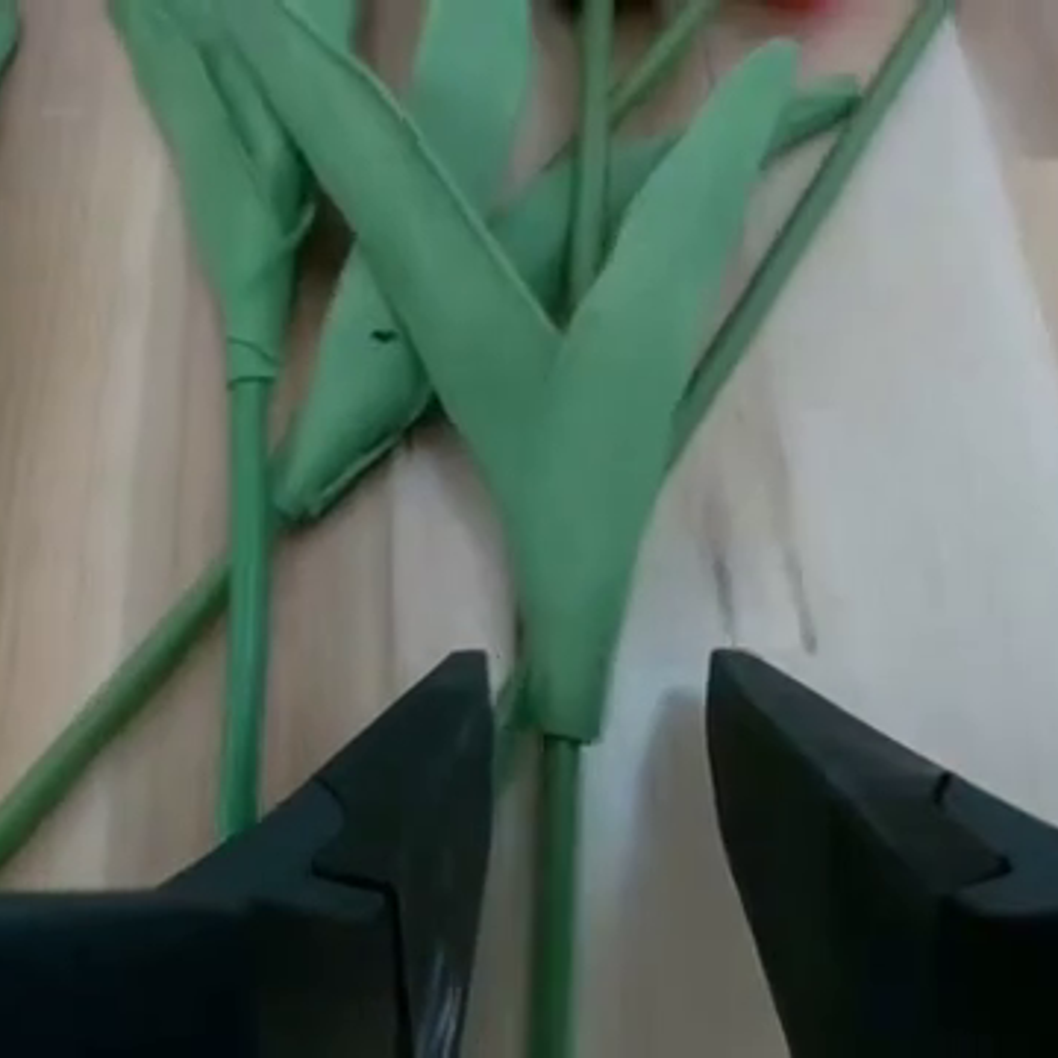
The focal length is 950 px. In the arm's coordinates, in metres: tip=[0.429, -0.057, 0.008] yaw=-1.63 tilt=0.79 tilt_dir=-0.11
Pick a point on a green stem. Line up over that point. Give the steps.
Green stem: at (556, 853)
Going straight down, the gripper lands at: (600, 699)
Error right in the picture ≈ -0.005 m
Error up in the picture ≈ -0.016 m
Picture right, in the arm's axes = (cos(yaw), sin(yaw)) = (cos(-1.63), sin(-1.63)) = (-0.059, -0.998)
Picture up, in the arm's axes = (-sin(yaw), cos(yaw)) = (0.998, -0.059)
Move = error right × picture right + error up × picture up = -0.005 × (-0.059, -0.998) + (-0.016) × (0.998, -0.059) = (-0.016, 0.006) m
Target = tip + move = (0.429, -0.057) + (-0.016, 0.006) = (0.413, -0.051) m
Length of the move = √((-0.016)² + 0.006²) = 0.017 m
Lined up before the move (within 0.02 m)? 0.017 < 0.02, so yes
